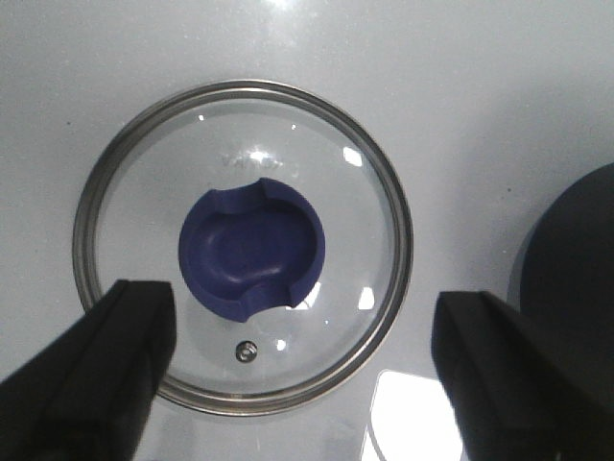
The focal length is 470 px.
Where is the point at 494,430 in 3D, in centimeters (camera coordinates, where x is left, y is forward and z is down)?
(-3.0, 7.5, 3.5)

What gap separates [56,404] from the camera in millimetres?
70

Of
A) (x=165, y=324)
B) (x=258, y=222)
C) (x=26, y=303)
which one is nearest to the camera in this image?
(x=165, y=324)

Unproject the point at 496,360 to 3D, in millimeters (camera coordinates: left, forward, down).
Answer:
(-34, 86, 27)

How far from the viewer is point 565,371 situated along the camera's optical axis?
7.6 cm

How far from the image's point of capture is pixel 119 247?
246 millimetres

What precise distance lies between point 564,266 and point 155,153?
230mm

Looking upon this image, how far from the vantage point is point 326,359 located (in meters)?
0.256

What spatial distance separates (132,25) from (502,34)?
0.685 feet

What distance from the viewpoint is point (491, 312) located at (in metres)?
0.098

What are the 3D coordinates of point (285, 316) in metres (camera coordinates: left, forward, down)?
(0.012, 0.255, 0.058)

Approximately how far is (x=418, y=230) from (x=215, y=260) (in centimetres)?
12.1

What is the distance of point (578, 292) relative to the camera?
0.840 ft

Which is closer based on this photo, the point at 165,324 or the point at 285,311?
the point at 165,324

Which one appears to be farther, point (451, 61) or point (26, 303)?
point (451, 61)

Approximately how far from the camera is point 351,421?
25.6 cm

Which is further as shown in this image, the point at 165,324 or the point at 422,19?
the point at 422,19

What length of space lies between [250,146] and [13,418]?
0.201 meters

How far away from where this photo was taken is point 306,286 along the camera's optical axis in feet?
0.653

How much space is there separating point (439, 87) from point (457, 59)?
20mm

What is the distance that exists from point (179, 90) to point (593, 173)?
0.792ft

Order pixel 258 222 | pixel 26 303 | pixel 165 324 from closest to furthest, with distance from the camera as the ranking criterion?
1. pixel 165 324
2. pixel 258 222
3. pixel 26 303

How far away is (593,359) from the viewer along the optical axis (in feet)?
0.260
